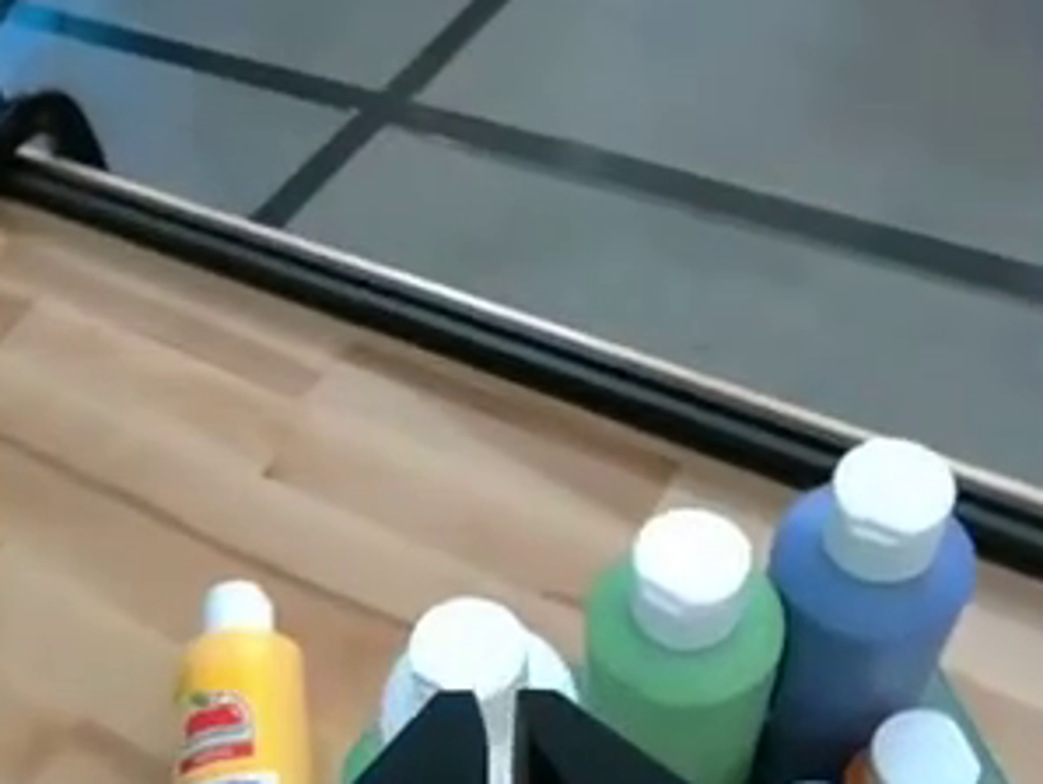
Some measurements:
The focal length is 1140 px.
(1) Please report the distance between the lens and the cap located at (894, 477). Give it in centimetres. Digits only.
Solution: 26.7
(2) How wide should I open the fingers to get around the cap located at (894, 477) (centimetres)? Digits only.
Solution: 2.5
